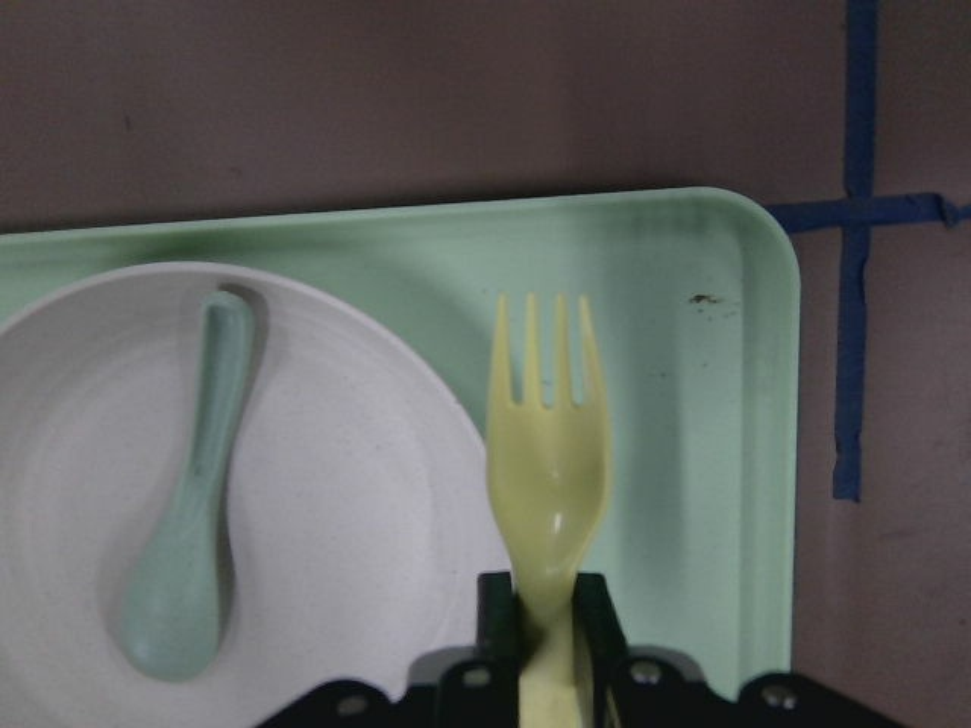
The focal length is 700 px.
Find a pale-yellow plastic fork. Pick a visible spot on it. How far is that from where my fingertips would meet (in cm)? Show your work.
Where the fingertips would meet: pixel (541, 619), depth ≈ 16.0 cm
Pale-yellow plastic fork: pixel (548, 451), depth ≈ 15.1 cm
Forward = object depth − fingertip depth = 15.1 − 16.0 = -0.9 cm
Right of the fingertips ≈ 0.1 cm
Down from the fingertips ≈ -4.0 cm
Distance = √(forward² + right² + down²) = √((-0.9)² + 0.1² + (-4.0)²) = 4.1 cm
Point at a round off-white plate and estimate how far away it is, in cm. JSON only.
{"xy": [361, 531], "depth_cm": 25.0}
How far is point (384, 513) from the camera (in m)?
0.250
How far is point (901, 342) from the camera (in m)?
0.248
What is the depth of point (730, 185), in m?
0.239
